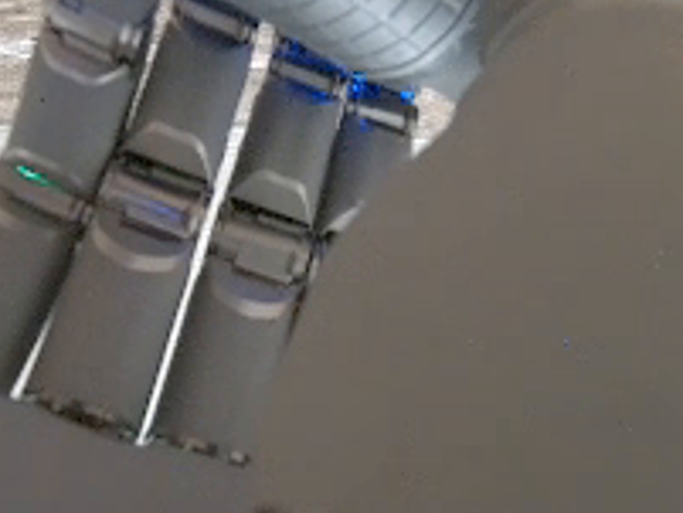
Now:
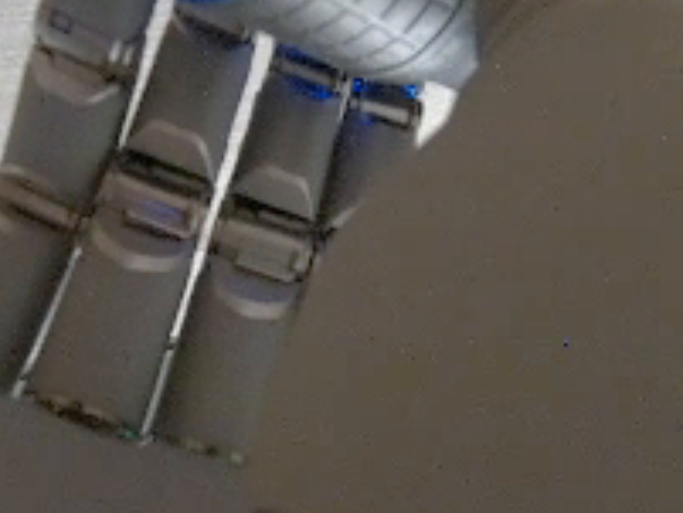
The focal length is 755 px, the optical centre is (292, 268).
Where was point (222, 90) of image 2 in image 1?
moved
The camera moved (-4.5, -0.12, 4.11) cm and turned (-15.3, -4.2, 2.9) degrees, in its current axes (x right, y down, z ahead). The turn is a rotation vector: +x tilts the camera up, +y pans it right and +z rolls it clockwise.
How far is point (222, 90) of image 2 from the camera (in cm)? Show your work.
Same point in image 1: it moved, so can't triangulate
Estimated depth ≈ 11.6 cm
